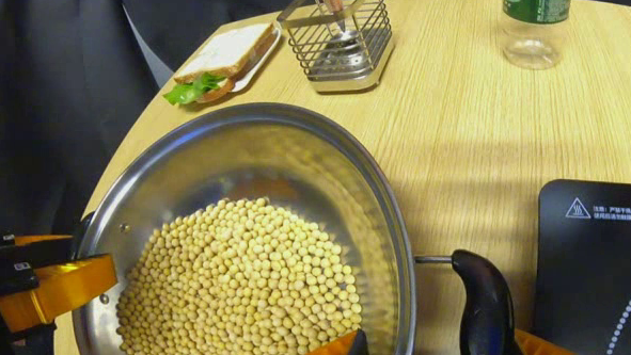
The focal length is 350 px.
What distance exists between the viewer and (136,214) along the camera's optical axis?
0.251 m

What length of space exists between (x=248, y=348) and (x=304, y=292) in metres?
0.059

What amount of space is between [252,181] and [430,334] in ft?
0.536

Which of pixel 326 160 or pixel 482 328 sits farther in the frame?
pixel 326 160

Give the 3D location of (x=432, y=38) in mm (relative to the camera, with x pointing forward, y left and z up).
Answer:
(332, -118, 176)

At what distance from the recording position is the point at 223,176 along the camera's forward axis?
0.247m

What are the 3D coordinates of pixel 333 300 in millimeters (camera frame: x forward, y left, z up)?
(193, -7, -82)

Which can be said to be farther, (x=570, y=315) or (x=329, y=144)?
(x=329, y=144)

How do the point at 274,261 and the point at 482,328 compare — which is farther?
the point at 274,261

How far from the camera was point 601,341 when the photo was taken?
0.309ft

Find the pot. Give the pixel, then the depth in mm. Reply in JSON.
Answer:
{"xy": [243, 149], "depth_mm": 227}

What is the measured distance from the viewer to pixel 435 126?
0.259 m

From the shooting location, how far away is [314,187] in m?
0.209

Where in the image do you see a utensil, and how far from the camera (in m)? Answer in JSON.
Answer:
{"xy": [340, 38], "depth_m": 0.299}

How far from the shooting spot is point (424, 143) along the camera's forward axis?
254 millimetres

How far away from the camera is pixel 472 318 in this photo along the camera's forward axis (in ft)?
0.361

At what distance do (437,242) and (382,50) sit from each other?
0.725 ft

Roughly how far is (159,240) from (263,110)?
0.154 metres

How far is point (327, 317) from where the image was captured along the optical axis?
0.188 meters
